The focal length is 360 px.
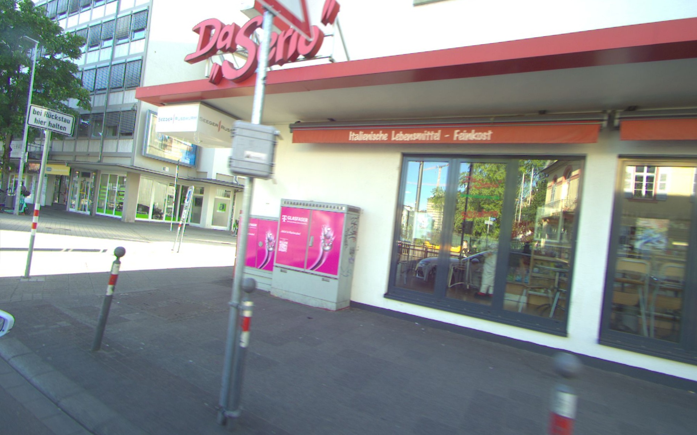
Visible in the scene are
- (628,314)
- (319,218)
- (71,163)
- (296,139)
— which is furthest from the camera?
(71,163)

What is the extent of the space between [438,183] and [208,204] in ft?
55.5

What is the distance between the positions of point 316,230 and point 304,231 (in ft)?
0.77

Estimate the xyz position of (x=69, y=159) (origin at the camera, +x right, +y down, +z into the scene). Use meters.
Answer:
(-20.55, -4.78, 26.25)

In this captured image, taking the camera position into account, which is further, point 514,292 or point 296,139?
point 514,292

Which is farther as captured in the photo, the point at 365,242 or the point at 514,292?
the point at 514,292

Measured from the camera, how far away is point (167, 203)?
968 inches

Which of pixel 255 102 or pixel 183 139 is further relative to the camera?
pixel 183 139

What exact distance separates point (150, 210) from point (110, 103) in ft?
24.7

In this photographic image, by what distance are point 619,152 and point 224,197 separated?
2707cm

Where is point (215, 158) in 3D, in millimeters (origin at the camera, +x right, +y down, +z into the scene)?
(-9523, -4711, 25435)

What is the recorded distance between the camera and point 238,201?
26.7 m

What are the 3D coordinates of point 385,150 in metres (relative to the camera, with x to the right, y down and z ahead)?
(0.62, -1.28, 6.19)

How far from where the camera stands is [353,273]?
6328mm

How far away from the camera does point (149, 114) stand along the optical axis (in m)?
22.3

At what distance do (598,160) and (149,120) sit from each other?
79.6 feet

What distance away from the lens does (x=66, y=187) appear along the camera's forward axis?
28526 millimetres

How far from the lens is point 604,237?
4.68 metres

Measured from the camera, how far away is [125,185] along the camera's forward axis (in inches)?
876

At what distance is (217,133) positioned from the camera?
22.8 ft

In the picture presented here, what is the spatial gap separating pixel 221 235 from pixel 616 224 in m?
21.7

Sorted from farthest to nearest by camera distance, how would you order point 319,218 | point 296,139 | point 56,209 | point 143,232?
point 56,209 → point 143,232 → point 296,139 → point 319,218

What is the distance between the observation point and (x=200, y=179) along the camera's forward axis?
85.4 ft
